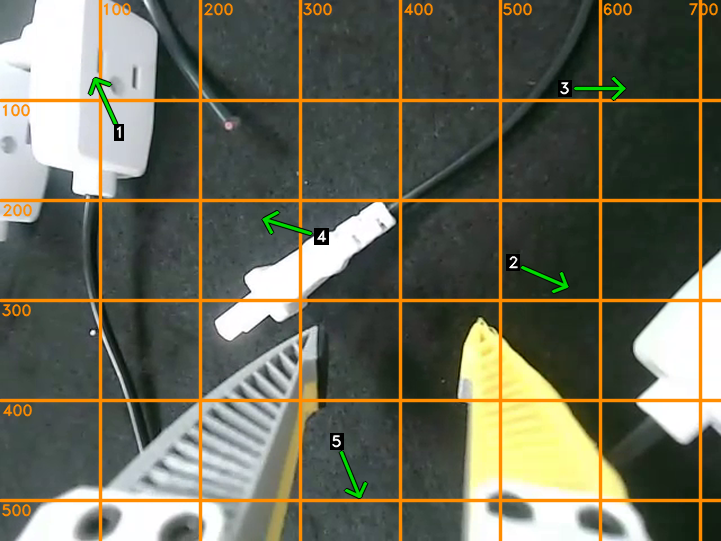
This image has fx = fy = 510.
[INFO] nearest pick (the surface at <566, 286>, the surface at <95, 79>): The surface at <566, 286>
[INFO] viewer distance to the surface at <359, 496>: 14.0 centimetres
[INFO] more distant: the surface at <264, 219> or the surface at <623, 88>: The surface at <264, 219>
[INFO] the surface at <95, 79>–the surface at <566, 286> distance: 14.0 centimetres
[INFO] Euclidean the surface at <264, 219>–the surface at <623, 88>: 10.0 centimetres
